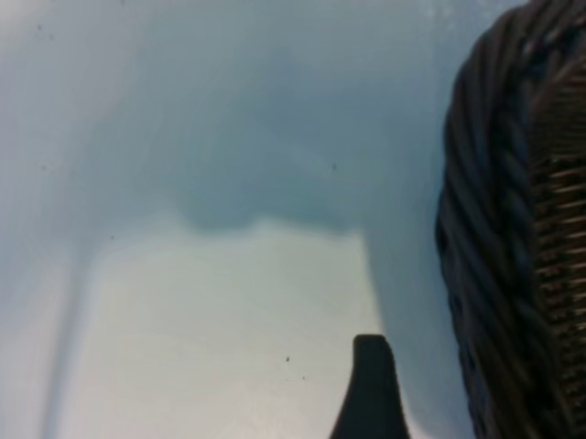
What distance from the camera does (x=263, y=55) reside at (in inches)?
6.12

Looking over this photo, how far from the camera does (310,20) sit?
0.157 m
